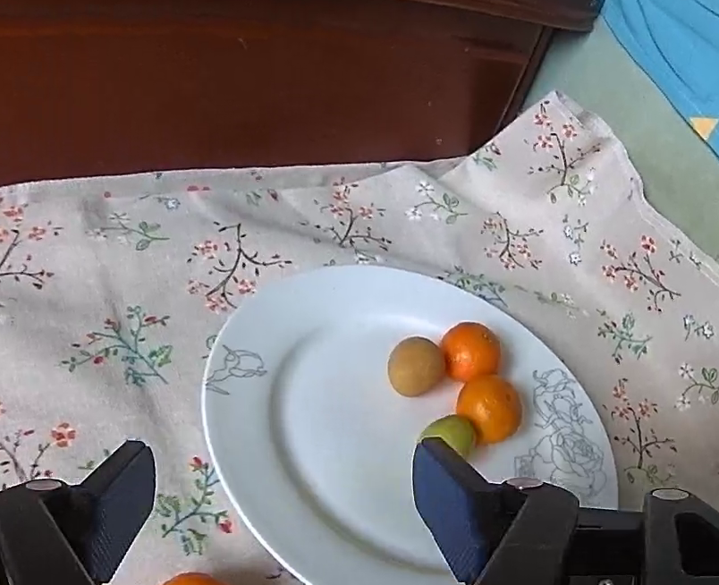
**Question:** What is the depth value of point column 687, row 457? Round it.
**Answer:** 0.35 m

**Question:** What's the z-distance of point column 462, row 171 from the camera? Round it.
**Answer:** 0.48 m

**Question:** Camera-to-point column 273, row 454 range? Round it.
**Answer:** 0.26 m

